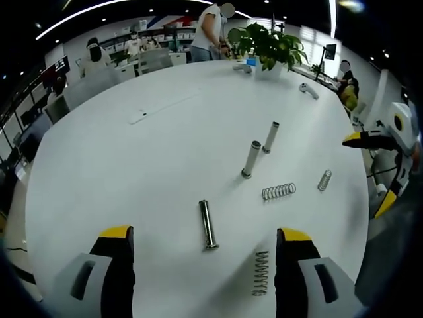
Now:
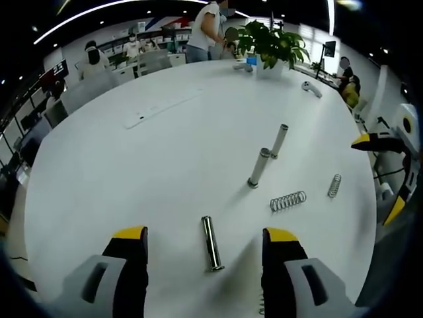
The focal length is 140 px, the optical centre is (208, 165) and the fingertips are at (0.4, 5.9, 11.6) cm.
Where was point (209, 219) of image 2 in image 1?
[206, 203]
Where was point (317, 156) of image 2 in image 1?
[309, 153]
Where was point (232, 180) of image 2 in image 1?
[226, 171]
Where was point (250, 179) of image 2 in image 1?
[243, 170]
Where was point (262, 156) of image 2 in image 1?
[254, 148]
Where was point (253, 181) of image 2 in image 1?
[246, 172]
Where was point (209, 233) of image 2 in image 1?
[206, 215]
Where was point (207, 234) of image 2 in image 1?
[204, 216]
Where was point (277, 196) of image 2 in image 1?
[269, 186]
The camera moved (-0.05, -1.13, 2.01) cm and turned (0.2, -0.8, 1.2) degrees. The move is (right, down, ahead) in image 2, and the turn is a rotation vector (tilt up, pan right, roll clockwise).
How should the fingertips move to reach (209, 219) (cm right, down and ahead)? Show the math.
In image 1: (206, 203)
Lens distortion: too large to triangulate
Estimated depth ≈ 13.8 cm
Right of the camera ≈ 0.1 cm
Down from the camera ≈ 5.7 cm
From the fingertips = (right, down, depth) - fingertips = (0.1, 5.7, 13.8) - (0.4, 5.9, 11.6) = (-0.3, -0.2, 2.2) cm
Between the fingers? no
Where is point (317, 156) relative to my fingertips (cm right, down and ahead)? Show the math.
In image 1: (309, 153)
Lens distortion: too large to triangulate
Estimated depth ≈ 21.1 cm
Right of the camera ≈ 21.3 cm
Down from the camera ≈ -1.6 cm
From the fingertips = (right, down, depth) - fingertips = (21.3, -1.6, 21.1) - (0.4, 5.9, 11.6) = (20.9, -7.5, 9.5) cm
Between the fingers? no
